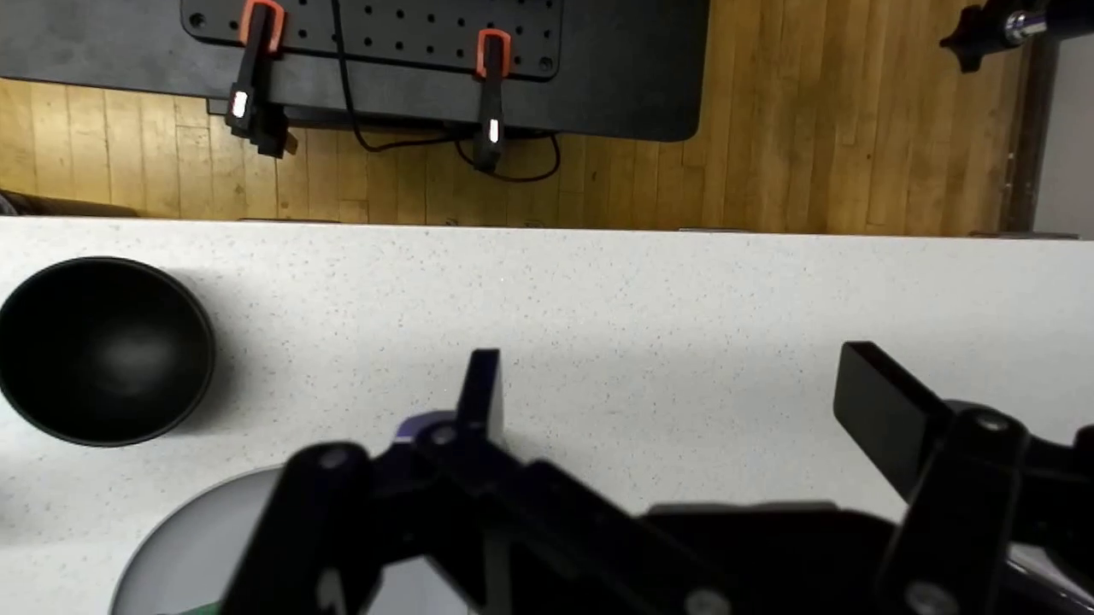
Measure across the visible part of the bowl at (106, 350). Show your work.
Actual span ≈ 12.1 cm
Edge pixels: (108, 257), (108, 447)
Span in the image = 447 - 257 = 190 px
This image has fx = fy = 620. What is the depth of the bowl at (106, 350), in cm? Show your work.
Depth = focal length * actual span / span in the image = 620 * 12.1 / 190 = 39.5 cm
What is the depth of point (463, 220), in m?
1.386
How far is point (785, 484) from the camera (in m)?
0.608
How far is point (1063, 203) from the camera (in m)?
1.576
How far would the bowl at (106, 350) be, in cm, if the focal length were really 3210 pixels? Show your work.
Depth = focal length * actual span / span in the image = 3210 * 12.1 / 190 = 204.4 cm
